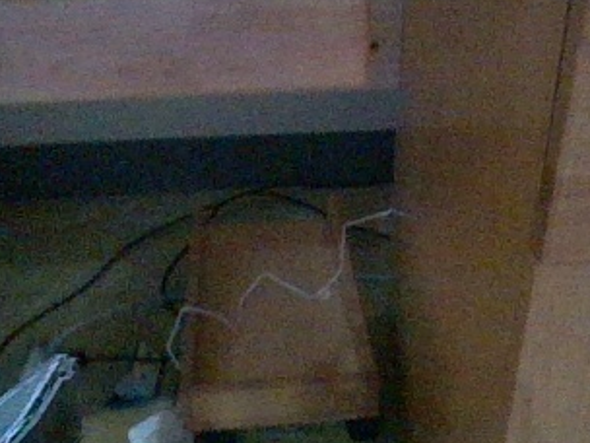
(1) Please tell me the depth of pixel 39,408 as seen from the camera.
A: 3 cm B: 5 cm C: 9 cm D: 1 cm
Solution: C
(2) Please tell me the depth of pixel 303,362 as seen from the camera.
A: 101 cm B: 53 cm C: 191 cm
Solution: A
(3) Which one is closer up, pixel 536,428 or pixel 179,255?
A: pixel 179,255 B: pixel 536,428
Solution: B
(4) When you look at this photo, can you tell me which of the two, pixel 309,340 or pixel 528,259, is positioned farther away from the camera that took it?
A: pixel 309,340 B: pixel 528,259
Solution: A
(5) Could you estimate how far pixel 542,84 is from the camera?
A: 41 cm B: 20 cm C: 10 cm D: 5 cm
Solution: A
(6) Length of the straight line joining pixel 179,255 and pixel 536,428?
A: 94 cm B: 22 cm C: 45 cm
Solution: A
